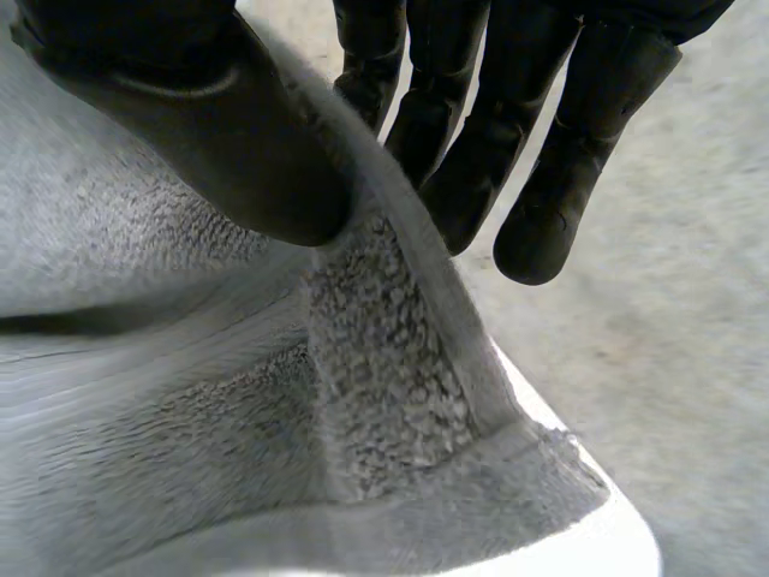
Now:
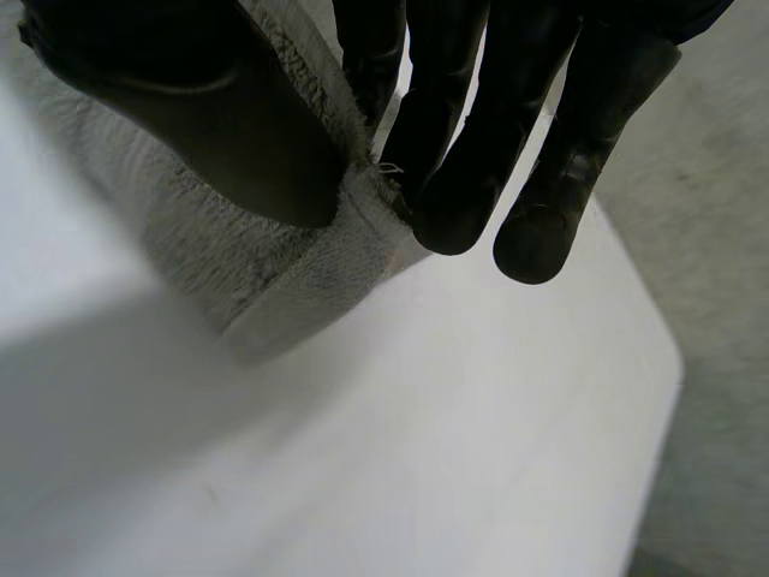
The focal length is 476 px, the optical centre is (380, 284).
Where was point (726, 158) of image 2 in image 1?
[631, 336]
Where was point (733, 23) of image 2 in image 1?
[598, 225]
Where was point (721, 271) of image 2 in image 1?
[661, 442]
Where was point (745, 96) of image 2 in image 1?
[629, 283]
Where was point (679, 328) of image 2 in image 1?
[641, 503]
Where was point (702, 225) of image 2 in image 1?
[630, 399]
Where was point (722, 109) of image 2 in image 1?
[614, 295]
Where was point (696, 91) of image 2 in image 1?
[586, 281]
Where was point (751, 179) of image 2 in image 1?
[659, 354]
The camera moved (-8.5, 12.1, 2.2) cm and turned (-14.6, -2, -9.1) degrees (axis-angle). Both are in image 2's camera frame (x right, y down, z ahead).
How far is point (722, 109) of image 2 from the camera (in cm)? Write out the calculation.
In image 1: (614, 295)
Lens distortion: small
Corrected for the turn = (614, 295) rotated by (14.6, 2, 9.1) degrees = (644, 212)
Parallax in y = 212 - 109 = 103 px
Pixels from centre = 212 - 284 = -72 px
Depth = (focal length * move down - pixels from centre * move ahead) / parallax = (476 * 12.1 - (-72) * 2.2) / 103 = (5759.6 - (-158.4)) / 103 = 5918 / 103 = 57.5 cm
